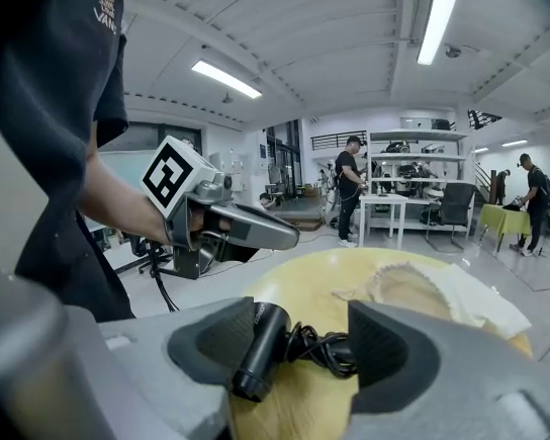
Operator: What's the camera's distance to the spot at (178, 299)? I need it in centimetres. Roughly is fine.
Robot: 147 cm
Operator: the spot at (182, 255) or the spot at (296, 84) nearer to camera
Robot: the spot at (182, 255)
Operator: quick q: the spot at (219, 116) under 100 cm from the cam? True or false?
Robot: false
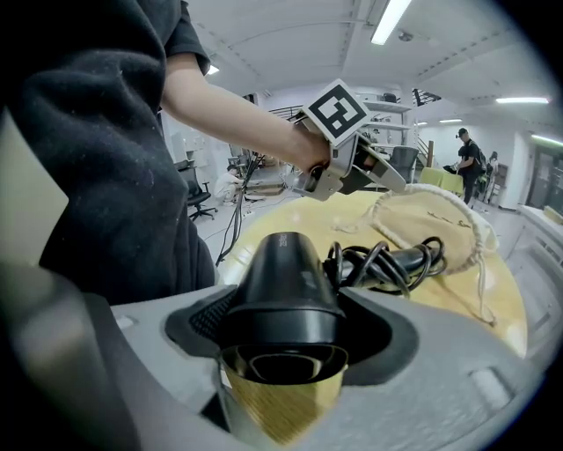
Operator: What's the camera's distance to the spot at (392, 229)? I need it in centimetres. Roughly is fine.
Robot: 22 cm
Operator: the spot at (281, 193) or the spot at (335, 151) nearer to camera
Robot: the spot at (335, 151)
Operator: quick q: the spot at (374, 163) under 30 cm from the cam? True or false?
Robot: true
